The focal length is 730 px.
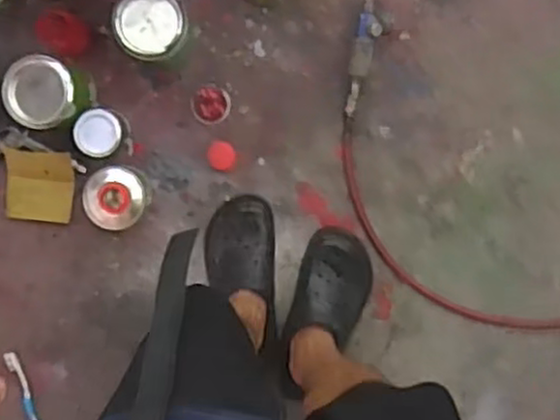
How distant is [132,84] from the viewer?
1216mm

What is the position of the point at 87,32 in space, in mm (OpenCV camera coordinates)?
(-319, -294, 1189)

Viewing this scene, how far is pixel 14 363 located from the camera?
4.116 feet

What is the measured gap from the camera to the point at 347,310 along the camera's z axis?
122.0 cm

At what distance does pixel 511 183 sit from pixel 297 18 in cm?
44.9

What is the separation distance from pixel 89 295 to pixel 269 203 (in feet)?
1.109

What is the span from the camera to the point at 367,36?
44.98 inches

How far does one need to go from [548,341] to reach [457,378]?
165 mm

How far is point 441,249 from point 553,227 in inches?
7.56

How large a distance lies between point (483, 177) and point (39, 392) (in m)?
0.840

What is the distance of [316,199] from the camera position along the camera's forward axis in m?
1.242

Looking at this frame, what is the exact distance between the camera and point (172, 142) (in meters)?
1.224

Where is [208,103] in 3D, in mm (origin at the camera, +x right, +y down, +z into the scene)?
(-121, -180, 1220)

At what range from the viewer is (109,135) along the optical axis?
1.160 m

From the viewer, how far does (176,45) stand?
42.75 inches

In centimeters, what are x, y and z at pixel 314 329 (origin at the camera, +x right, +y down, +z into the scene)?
(5.3, 18.4, 114.0)

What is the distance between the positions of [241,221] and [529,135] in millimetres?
499

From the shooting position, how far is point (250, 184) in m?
1.249
